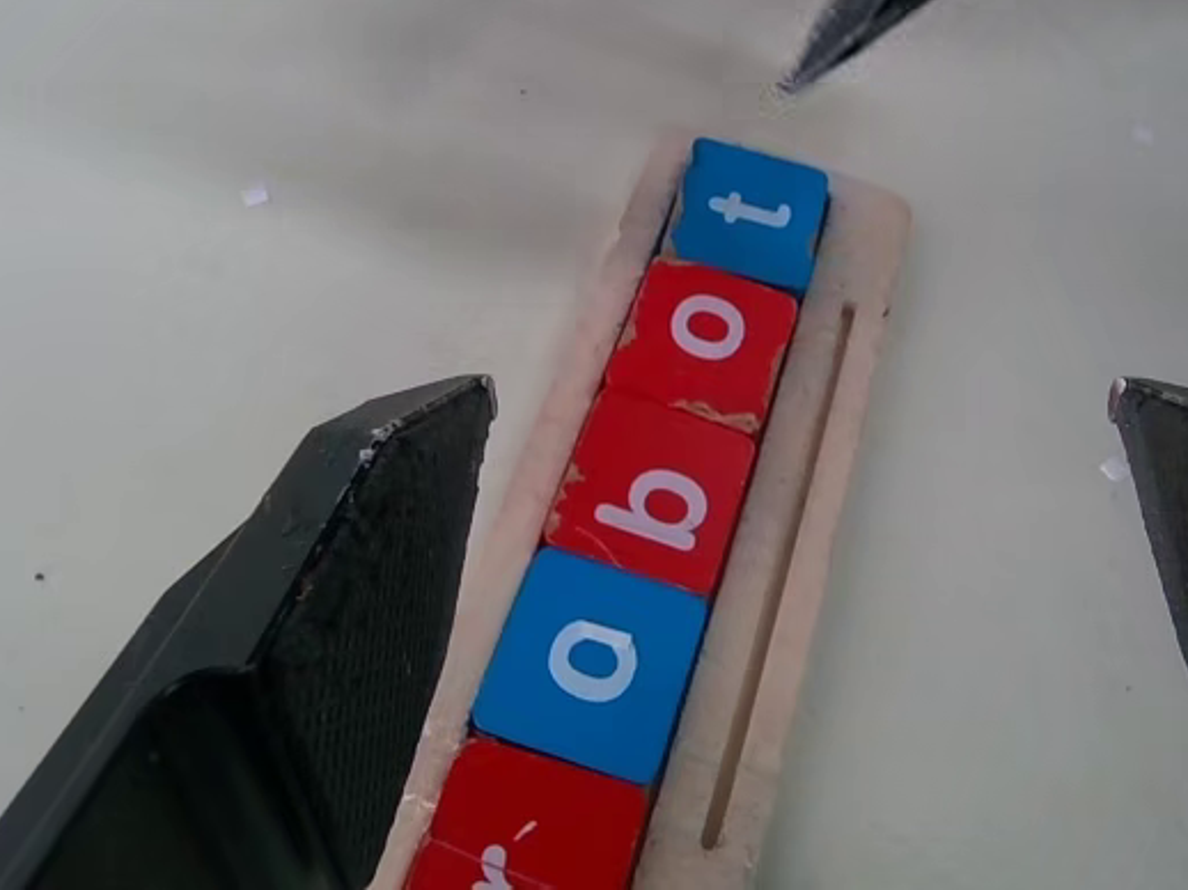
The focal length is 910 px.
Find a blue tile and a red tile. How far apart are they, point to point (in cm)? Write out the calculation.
Blue tile: pixel (588, 673), depth ≈ 15.2 cm
Red tile: pixel (647, 501), depth ≈ 16.7 cm
Gap in the image plane ≈ 2.8 cm
Depth gap = 16.7 - 15.2 = 1.5 cm
Total distance = √(gap in the image plane² + depth gap²) = √(2.8² + 1.5²) = 3.2 cm
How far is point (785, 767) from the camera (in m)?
0.157
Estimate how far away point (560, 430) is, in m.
0.175
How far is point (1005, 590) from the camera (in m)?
0.176
